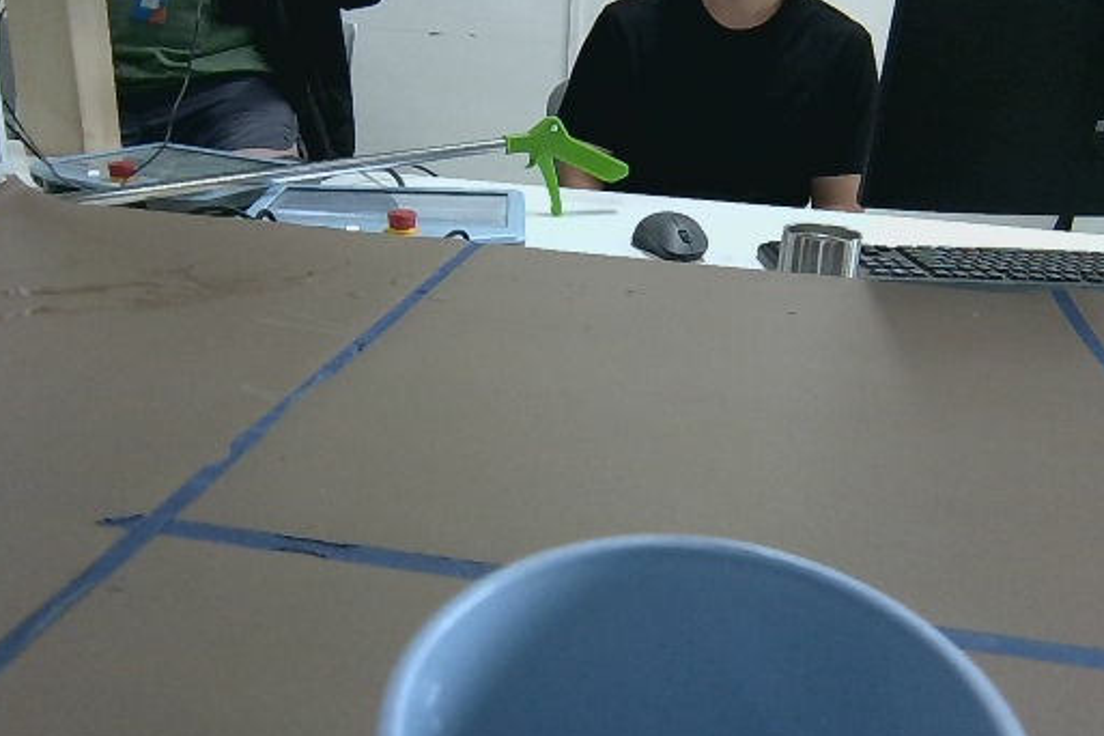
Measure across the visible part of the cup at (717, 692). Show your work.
True span ≈ 7.9 cm
Opposite edges: (388, 692), (997, 692)
Span in pixels = 997 - 388 = 609 px
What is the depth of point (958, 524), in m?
0.377
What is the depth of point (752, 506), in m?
0.381
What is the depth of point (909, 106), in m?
0.712
